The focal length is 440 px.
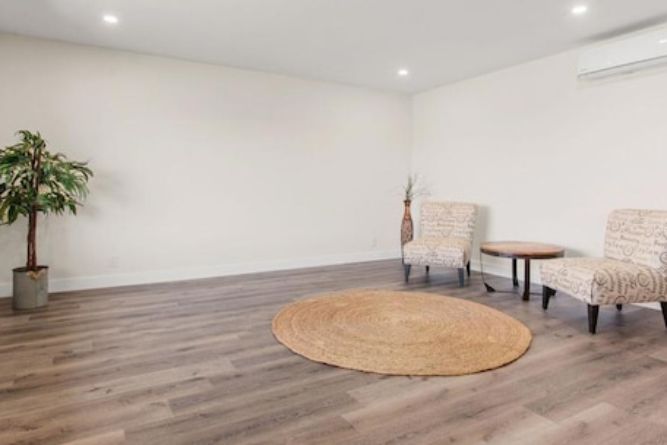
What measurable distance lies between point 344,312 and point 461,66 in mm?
3308

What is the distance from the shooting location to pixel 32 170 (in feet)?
12.6

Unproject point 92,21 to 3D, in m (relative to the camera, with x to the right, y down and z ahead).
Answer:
(-2.13, -1.79, 3.86)

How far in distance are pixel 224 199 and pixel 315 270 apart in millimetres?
1461

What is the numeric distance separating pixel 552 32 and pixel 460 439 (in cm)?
370

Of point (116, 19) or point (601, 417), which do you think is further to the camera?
point (116, 19)

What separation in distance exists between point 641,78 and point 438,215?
2.60 m

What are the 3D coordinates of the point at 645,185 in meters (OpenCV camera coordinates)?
(2.87, -0.35, 3.91)

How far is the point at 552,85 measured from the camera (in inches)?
184

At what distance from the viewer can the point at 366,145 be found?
251 inches

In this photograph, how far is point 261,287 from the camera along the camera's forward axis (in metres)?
4.72

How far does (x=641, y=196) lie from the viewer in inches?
155

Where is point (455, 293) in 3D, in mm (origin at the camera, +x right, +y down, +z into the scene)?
(1258, 719, 4480)

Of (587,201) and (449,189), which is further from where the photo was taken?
(449,189)

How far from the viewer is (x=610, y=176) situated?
4.18 metres

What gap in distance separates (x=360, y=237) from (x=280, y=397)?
4.19 m

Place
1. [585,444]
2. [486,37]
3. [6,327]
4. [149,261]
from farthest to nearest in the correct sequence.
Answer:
[149,261] > [486,37] > [6,327] > [585,444]

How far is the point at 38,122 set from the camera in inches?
174

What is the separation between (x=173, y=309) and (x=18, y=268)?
1493 millimetres

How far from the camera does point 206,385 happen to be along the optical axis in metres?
2.45

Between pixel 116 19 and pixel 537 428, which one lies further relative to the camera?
pixel 116 19

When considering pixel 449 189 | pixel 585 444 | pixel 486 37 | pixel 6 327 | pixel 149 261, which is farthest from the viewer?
pixel 449 189

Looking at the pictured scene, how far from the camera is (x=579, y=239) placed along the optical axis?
4.47 meters
